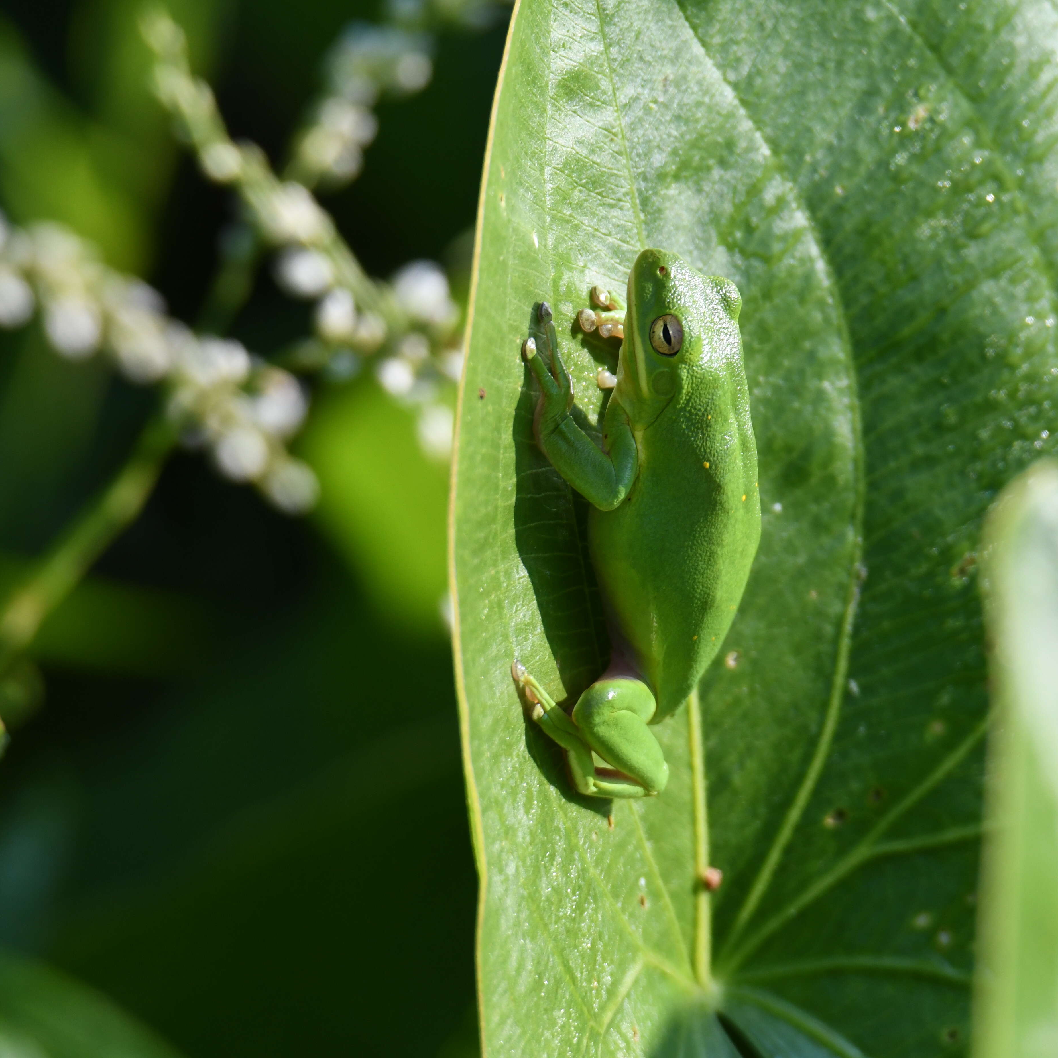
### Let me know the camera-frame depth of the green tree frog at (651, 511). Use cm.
Depth: 12.9 cm.

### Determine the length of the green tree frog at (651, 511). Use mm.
It's 40 mm long.

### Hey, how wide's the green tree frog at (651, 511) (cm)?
It's about 1.5 cm across.

